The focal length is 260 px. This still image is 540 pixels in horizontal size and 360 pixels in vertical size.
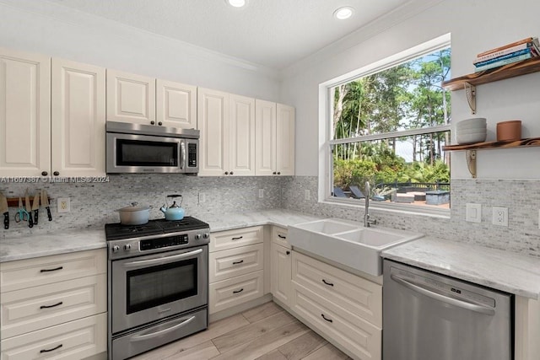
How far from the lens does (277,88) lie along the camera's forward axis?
3.59 metres

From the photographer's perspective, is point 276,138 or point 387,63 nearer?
point 387,63

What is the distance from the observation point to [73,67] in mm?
1955

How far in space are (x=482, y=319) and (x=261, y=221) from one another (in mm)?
1842

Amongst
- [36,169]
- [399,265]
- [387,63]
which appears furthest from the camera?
[387,63]

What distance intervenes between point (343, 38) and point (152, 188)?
2.47 meters

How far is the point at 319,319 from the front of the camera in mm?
2137

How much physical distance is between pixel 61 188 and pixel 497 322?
3046 mm

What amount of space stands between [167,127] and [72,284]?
137 centimetres

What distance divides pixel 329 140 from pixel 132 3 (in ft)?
7.51

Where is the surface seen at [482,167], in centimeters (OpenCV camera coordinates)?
(144, -9, 175)

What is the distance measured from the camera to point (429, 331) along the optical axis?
4.63 ft

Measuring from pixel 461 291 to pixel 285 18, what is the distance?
2.36 meters

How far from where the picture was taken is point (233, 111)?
279 cm

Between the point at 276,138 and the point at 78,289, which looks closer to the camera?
the point at 78,289

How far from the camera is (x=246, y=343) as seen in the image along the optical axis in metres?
2.11

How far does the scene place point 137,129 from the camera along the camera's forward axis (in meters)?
2.14

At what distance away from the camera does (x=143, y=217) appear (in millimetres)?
2270

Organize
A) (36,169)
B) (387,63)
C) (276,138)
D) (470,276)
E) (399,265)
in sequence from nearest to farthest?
1. (470,276)
2. (399,265)
3. (36,169)
4. (387,63)
5. (276,138)

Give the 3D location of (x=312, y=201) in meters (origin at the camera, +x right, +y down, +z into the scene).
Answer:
(0.51, 0.26, 3.10)

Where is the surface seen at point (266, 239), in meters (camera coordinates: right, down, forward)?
(-0.04, 0.63, 2.71)

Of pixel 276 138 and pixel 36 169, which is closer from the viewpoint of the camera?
pixel 36 169

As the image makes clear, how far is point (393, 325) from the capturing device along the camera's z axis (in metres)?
1.59
